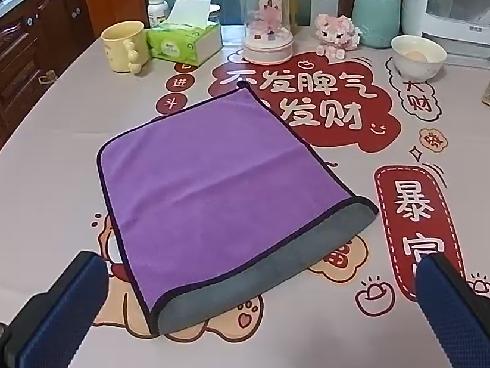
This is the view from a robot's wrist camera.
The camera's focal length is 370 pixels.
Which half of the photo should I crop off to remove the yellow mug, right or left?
Left
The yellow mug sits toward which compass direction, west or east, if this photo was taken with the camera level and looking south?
East
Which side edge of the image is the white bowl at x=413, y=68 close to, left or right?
Right
